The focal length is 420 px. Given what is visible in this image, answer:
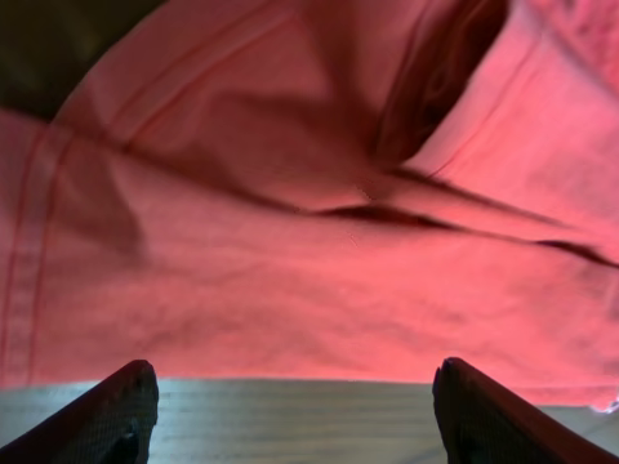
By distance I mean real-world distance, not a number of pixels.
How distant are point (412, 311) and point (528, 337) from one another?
70 mm

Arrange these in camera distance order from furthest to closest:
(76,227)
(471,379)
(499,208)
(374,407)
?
(374,407)
(499,208)
(76,227)
(471,379)

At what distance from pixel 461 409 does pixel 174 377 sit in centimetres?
9.2

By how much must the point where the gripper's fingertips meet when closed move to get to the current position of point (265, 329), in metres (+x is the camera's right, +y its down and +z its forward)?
(-0.011, -0.001, 0.045)

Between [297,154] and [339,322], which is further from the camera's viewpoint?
[339,322]

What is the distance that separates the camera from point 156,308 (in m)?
0.122

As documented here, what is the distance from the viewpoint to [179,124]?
0.107 metres

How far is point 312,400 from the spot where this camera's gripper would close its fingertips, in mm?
99

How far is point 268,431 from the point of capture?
0.595 feet

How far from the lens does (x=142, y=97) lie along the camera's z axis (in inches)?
4.01

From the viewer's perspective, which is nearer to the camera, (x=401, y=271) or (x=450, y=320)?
(x=401, y=271)

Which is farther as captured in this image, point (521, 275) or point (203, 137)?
point (521, 275)

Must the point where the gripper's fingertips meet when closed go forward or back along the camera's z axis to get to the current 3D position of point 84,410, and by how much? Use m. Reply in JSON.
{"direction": "back", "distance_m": 0.029}

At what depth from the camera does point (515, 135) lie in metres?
0.128

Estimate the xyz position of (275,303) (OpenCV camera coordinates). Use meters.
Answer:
(-0.011, 0.023, 0.137)

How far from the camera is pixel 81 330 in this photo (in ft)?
0.375

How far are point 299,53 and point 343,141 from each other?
0.028m

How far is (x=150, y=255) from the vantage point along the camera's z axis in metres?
0.114

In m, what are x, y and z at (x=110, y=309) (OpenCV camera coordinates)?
(-0.056, 0.022, 0.116)

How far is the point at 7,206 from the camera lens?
99 mm

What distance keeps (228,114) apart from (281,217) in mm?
32

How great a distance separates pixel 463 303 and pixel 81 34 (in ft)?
0.509

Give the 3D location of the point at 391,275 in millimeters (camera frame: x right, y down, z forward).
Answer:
(28, 15, 147)

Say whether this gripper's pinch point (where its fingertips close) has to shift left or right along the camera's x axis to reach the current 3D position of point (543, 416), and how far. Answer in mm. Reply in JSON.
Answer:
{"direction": "right", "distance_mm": 41}

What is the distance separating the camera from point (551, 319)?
19.4 cm

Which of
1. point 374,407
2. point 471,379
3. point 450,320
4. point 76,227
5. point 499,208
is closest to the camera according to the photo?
point 471,379

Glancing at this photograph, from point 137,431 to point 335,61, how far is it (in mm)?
105
